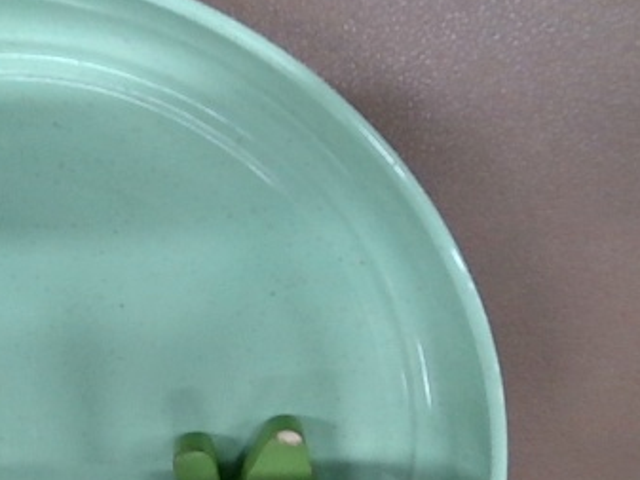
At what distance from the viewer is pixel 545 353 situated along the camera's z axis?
0.165 m

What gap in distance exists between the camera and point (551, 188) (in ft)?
0.519

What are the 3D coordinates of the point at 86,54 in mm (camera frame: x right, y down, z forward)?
(-45, -36, 140)

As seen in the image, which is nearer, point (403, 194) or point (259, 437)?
point (403, 194)

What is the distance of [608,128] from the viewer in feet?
0.512

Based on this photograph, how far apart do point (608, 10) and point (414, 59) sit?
0.039 metres

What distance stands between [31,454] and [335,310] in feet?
0.252

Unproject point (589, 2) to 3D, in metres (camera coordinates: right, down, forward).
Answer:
(0.053, -0.047, 0.151)

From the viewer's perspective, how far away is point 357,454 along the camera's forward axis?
162 millimetres

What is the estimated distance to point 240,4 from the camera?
14.8cm

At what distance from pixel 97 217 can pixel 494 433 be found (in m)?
0.090

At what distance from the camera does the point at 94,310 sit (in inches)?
6.10

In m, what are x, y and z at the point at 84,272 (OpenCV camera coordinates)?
(-0.050, 0.007, 0.153)

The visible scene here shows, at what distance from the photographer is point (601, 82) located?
0.506 feet

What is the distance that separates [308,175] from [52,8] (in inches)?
2.22

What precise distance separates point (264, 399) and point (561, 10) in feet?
0.331

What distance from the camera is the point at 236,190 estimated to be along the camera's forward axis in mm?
150

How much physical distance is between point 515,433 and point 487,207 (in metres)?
0.052

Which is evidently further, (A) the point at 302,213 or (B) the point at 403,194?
(A) the point at 302,213

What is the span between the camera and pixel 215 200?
0.494ft
